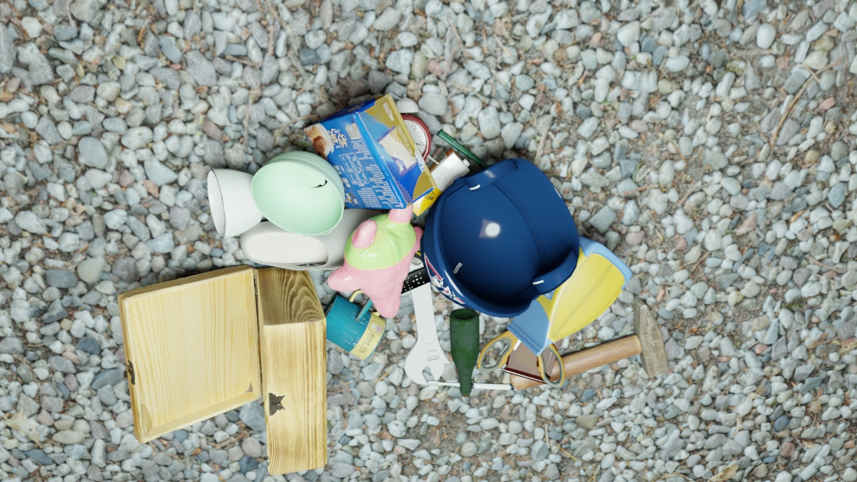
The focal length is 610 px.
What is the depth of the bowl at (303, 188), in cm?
98.3
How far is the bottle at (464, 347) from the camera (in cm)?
116.3
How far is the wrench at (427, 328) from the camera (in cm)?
115.5
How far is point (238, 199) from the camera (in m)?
0.984
